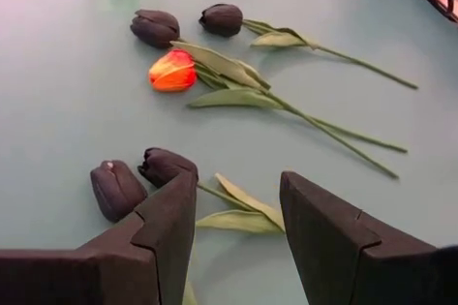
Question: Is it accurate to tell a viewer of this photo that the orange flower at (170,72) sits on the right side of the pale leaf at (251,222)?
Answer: No.

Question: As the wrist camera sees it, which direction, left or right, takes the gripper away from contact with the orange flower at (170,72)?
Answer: Right.

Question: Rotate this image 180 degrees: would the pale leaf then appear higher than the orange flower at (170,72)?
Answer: Yes.

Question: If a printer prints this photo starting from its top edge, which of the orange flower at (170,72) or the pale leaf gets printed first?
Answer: The orange flower.

